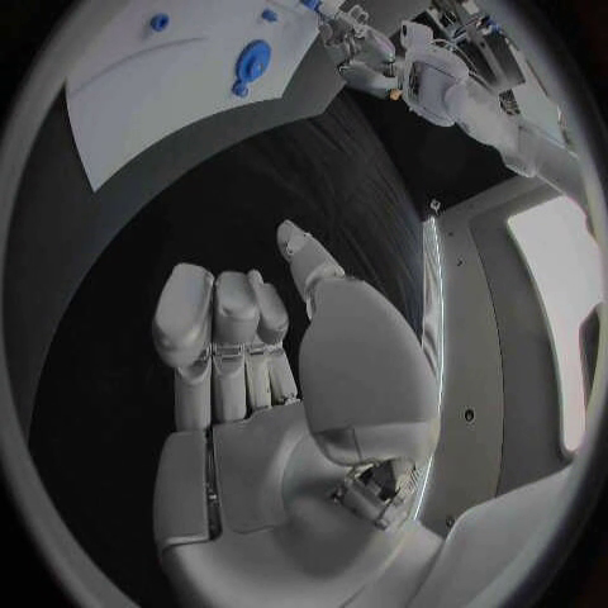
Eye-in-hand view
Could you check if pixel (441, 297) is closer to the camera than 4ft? No.
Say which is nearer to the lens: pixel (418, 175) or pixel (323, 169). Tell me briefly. Pixel (323, 169).
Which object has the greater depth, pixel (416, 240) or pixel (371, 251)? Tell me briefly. It would be pixel (416, 240).
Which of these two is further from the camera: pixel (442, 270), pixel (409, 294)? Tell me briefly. It's pixel (442, 270).
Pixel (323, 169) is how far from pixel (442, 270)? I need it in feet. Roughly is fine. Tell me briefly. approx 6ft
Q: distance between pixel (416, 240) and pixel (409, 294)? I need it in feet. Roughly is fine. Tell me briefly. Approximately 3ft.
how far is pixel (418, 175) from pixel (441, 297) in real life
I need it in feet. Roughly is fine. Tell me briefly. It's about 6ft.
